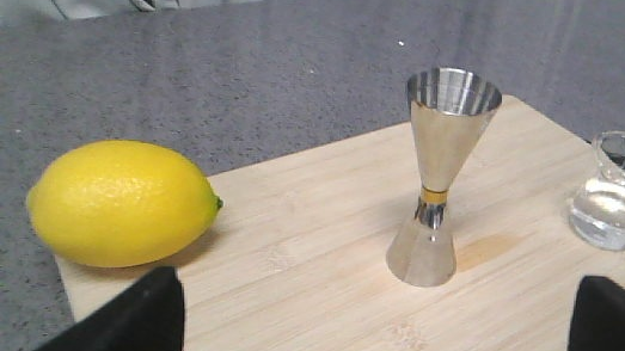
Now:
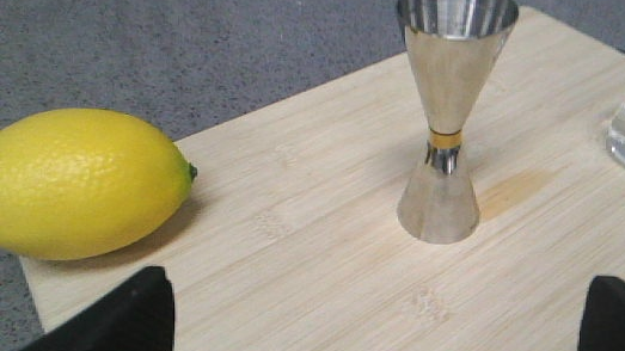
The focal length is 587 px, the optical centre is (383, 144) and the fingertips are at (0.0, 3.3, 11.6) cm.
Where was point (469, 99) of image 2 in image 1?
[457, 165]
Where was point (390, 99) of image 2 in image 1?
[386, 162]
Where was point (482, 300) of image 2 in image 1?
[452, 335]
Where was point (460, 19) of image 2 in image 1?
[456, 100]
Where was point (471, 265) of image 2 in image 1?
[446, 306]
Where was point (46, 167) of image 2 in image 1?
[106, 185]
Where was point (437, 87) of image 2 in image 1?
[433, 152]
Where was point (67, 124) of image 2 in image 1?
[124, 152]
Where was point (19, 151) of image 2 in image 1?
[85, 170]
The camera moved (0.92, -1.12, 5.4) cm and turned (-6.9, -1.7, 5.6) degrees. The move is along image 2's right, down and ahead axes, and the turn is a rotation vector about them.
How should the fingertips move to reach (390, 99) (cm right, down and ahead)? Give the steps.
Match in image 1: (386, 162)
Lens distortion: small
Without the rotation = (386, 162) rotated by (6.9, 1.7, -5.6) degrees = (402, 90)
Parallax in x = 402 − 390 = 12 px
Pixels from centre = 402 − 383 = 19 px
Depth = (focal length × move right − pixels from centre × move ahead) / parallax = (587 × 0.92 − 19 × 5.4) / 12 = (540.04 − 102.6) / 12 = 437.44 / 12 = 36.5 cm
Right of the camera = (x − centre x) × depth / focal length = (390 − 383) × 36.5 / 587 = 0.4 cm
Down from the camera = (y − centre y) × depth / focal length = (99 − 144) × 36.5 / 587 = -2.8 cm
Offset = (right, down, depth) − fingertips = (0.4, -2.8, 36.5) − (0.0, 3.3, 11.6) = (0.4, -6.1, 24.9) cm
Between the fingers? no
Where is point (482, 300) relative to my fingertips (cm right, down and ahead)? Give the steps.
Match in image 1: (452, 335)
Lens distortion: small
Without the rotation = (452, 335) rotated by (6.9, 1.7, -5.6) degrees = (482, 252)
Parallax in y = 252 − 300 = -48 px
Pixels from centre = 252 − 144 = 108 px
Depth = (focal length × move down − pixels from centre × move ahead) / parallax = (587 × (-1.12) − 108 × 5.4) / (-48) = (-657.44 − 583.2) / (-48) = -1240.64 / (-48) = 25.8 cm
Right of the camera = (x − centre x) × depth / focal length = (482 − 383) × 25.8 / 587 = 4.4 cm
Down from the camera = (y − centre y) × depth / focal length = (300 − 144) × 25.8 / 587 = 6.9 cm
Offset = (right, down, depth) − fingertips = (4.4, 6.9, 25.8) − (0.0, 3.3, 11.6) = (4.4, 3.6, 14.2) cm
Between the fingers? no
